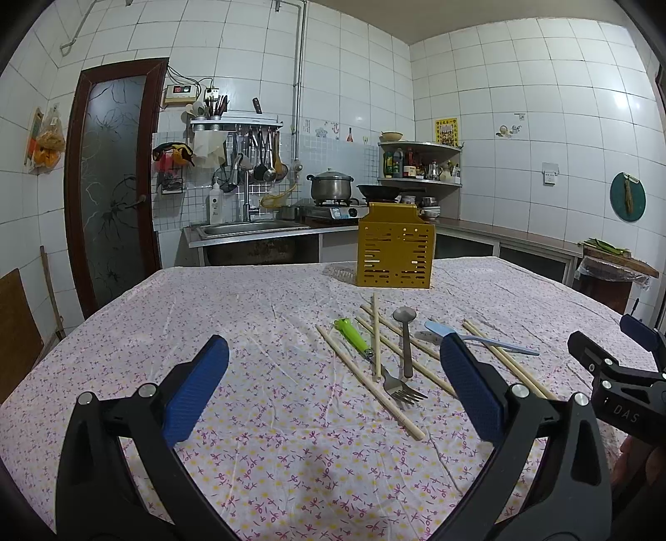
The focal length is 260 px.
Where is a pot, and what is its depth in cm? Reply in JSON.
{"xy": [331, 187], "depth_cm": 145.2}
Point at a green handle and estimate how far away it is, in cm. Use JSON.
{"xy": [354, 337], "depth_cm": 31.6}
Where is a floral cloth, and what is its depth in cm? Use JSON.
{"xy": [208, 316], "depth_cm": 35.8}
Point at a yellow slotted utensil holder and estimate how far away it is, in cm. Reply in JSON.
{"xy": [394, 246], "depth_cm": 48.9}
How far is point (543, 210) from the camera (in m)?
1.425
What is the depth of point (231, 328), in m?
0.334
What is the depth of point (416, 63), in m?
2.011
